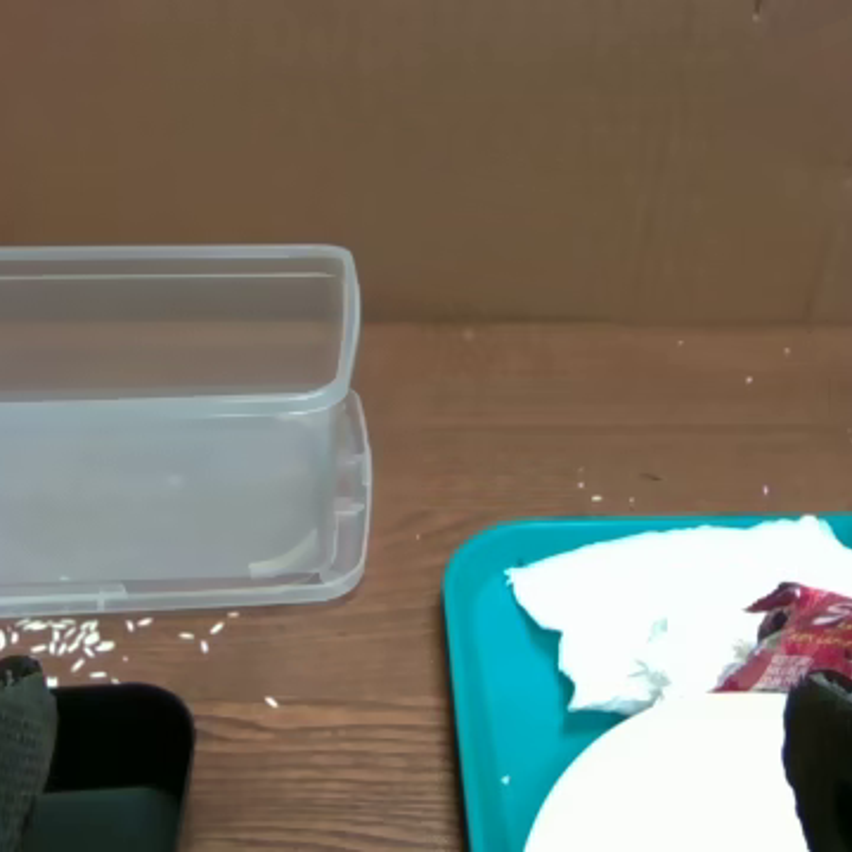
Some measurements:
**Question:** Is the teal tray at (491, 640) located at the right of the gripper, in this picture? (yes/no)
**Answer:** yes

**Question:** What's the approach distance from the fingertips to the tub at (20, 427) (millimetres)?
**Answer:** 182 millimetres

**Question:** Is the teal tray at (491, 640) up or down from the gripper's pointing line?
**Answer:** down

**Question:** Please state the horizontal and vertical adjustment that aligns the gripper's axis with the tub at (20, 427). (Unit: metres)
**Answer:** left: 0.149 metres, down: 0.051 metres

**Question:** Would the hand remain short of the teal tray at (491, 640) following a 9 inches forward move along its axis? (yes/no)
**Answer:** no

